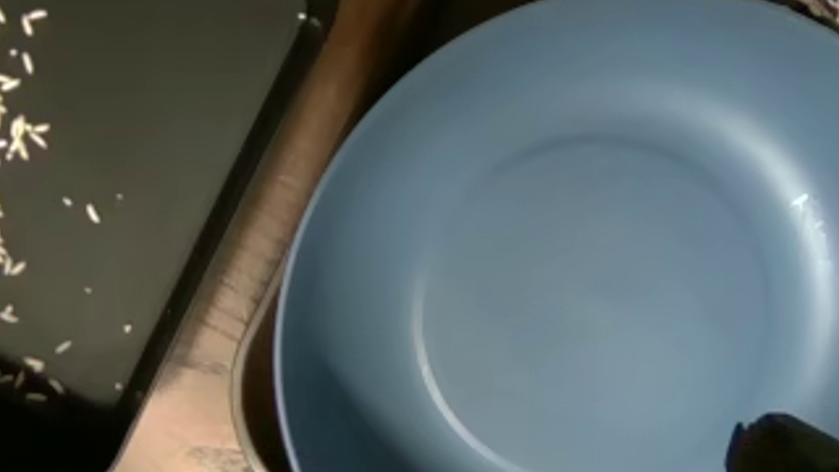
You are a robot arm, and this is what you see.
Query: After a top-bottom mirror of this image, would the part of the dark blue plate seen at (x=643, y=295) sit in the left or right half?
Result: Right.
Query: With the least rotation, the arm should get the dark blue plate seen at (x=643, y=295) off the edge of the image. Should the camera yaw right or left?
Result: Left.
Query: Is a rightward sweep from the image centre the one that risks meeting the black bin seen at (x=221, y=35)?
Result: No.
